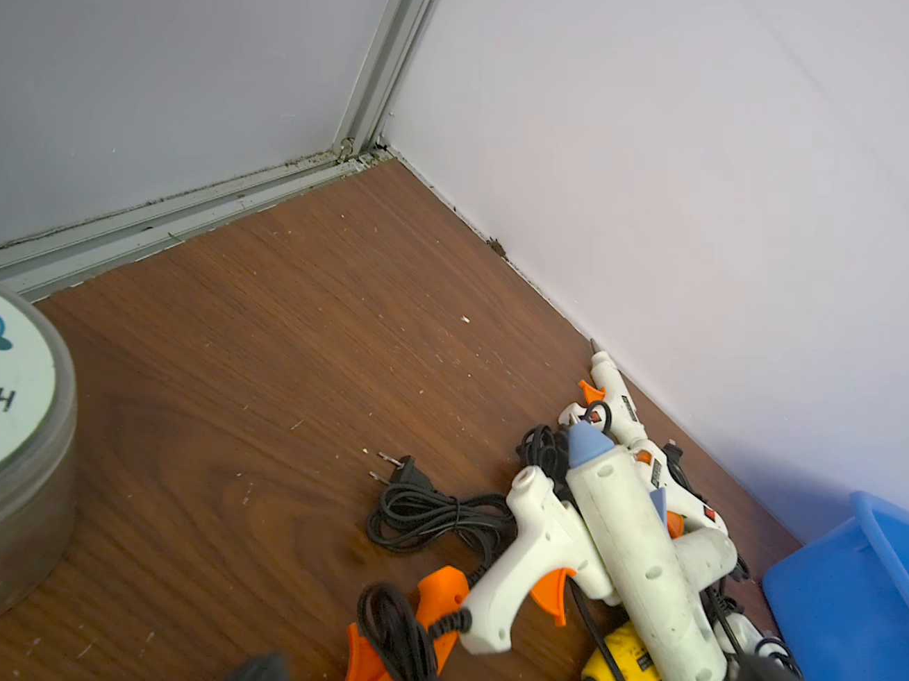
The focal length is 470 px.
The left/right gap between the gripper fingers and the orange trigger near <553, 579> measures 0.029m right.
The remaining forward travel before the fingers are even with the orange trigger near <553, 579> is 0.125m.
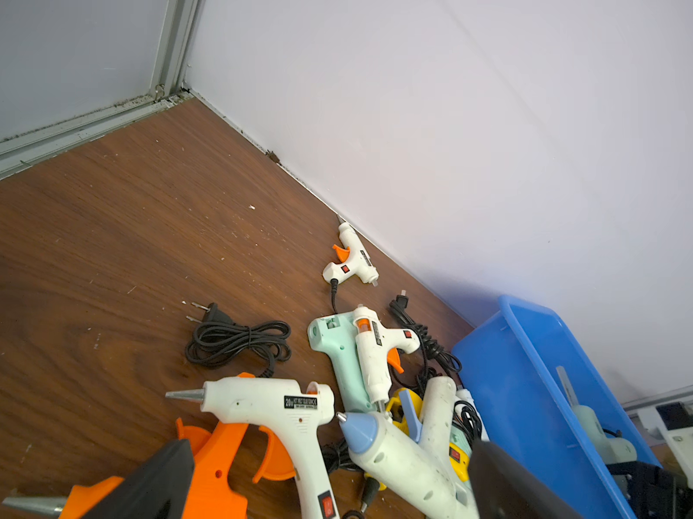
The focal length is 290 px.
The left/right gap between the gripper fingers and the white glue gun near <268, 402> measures 0.041m left.
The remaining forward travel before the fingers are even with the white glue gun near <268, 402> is 0.089m.
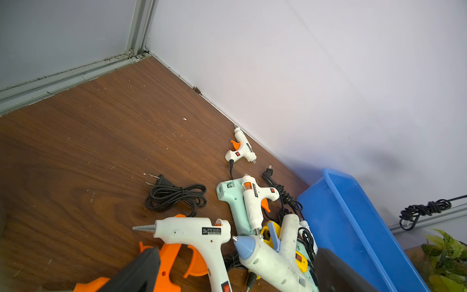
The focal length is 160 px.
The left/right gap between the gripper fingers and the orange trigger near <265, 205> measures 0.068m right.
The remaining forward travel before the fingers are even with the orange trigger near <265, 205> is 0.208m.
